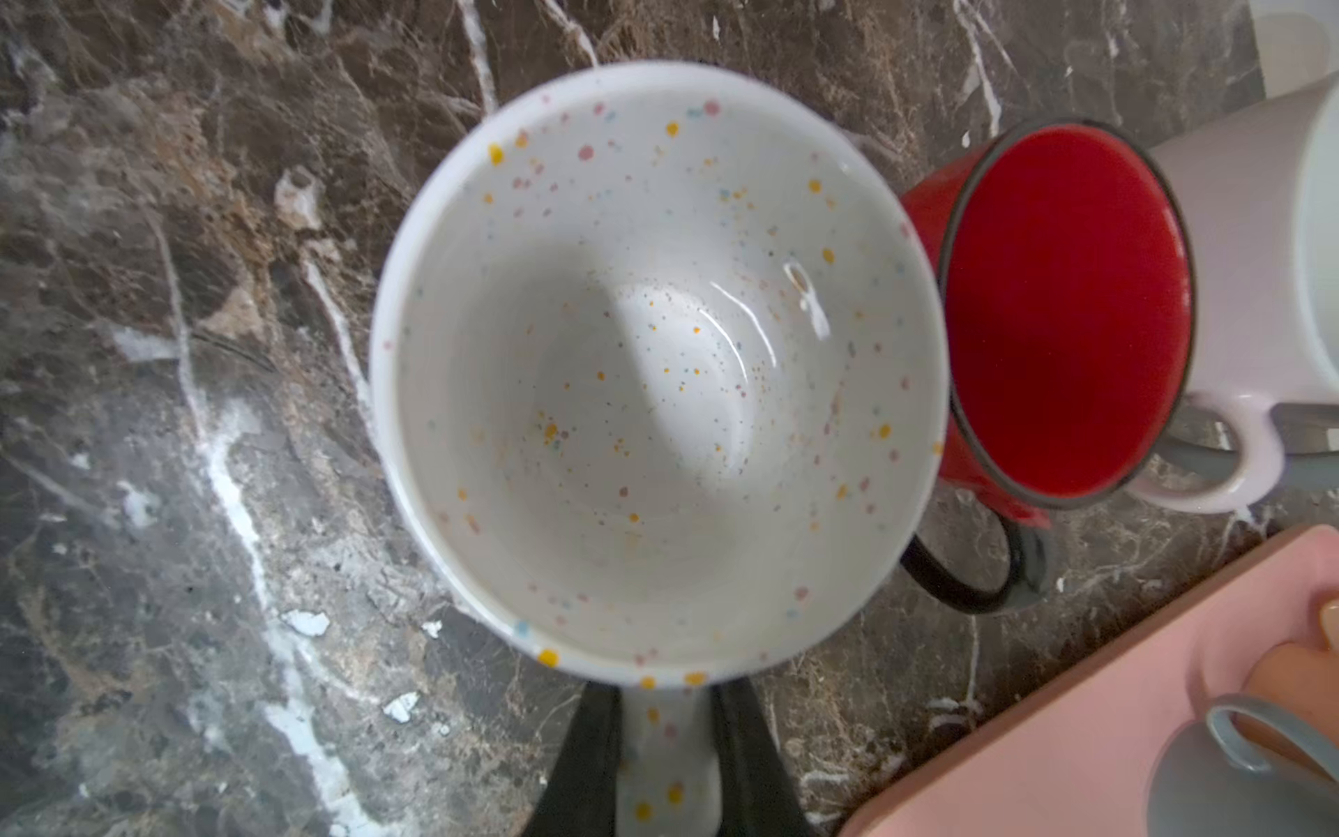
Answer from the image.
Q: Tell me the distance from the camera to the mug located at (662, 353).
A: About 0.126 m
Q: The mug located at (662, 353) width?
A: About 0.089 m
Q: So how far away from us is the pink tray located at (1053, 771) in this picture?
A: About 0.236 m
